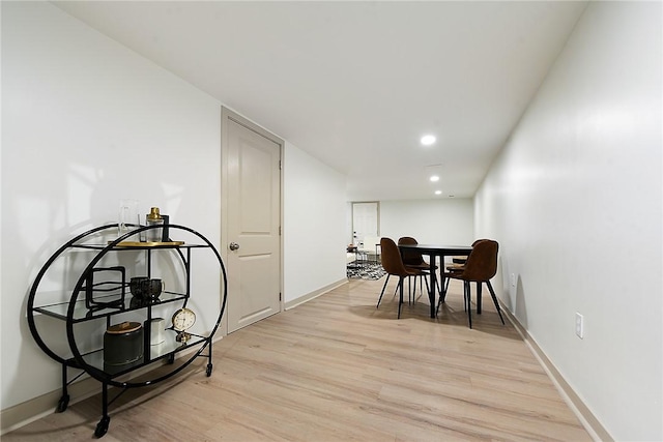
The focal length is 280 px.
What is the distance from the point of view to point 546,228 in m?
2.08

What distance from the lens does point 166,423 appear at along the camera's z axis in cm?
145

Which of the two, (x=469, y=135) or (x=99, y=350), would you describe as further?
(x=469, y=135)

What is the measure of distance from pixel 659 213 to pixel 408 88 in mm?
1823

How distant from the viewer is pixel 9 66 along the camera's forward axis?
1.36 meters

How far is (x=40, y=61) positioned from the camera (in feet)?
4.82

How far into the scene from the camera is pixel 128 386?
56.9 inches

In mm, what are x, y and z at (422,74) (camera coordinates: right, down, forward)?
(684, -1111, 2145)

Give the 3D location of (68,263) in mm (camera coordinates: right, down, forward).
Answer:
(-1449, 234, 1567)

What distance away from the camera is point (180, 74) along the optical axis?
85.9 inches

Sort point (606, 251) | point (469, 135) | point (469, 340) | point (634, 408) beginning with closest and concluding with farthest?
point (634, 408), point (606, 251), point (469, 340), point (469, 135)

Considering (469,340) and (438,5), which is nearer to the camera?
(438,5)

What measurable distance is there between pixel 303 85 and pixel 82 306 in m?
2.09

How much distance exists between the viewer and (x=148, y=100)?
6.59 feet

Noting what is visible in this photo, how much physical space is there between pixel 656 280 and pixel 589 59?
116 centimetres

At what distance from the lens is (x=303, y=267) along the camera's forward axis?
4.09 meters

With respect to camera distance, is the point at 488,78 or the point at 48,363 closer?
the point at 48,363

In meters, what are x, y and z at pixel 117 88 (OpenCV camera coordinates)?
(-1.37, -0.85, 1.81)

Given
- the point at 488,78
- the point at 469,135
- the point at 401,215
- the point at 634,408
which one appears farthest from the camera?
the point at 401,215

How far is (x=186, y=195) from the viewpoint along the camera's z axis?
229 centimetres

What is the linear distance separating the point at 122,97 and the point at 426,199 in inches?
363

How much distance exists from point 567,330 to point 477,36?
1870 millimetres

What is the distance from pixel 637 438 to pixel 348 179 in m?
5.66
